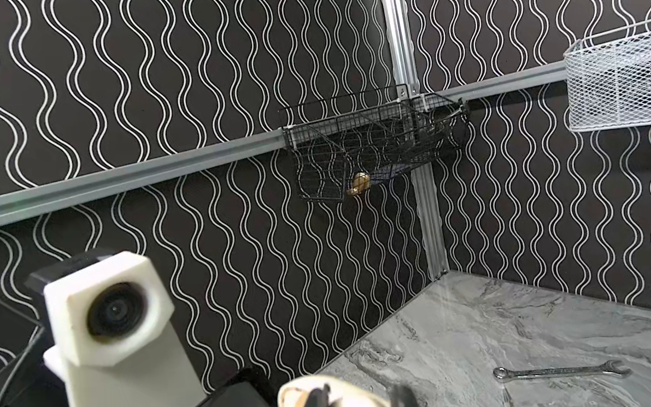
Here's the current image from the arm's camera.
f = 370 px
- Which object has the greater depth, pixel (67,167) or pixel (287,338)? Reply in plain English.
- Pixel (287,338).
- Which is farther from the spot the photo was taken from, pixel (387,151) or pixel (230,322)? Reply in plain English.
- My answer is pixel (387,151).
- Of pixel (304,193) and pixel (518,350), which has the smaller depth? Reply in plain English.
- Pixel (518,350) is closer to the camera.
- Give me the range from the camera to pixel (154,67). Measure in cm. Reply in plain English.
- I'd estimate 54.4 cm.
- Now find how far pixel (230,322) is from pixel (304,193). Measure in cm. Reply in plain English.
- roughly 24.4 cm
